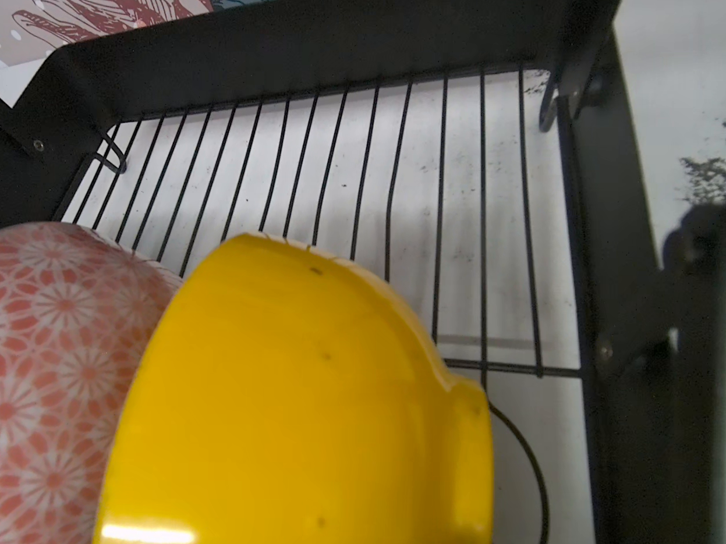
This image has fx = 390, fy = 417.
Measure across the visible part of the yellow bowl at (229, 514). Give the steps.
Actual size ≈ 6.9 cm
Edges: (111, 455), (491, 455)
Apparent size = 491 - 111 = 380 px
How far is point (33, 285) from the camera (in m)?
0.091
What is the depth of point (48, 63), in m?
0.228
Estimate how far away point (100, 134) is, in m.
0.259
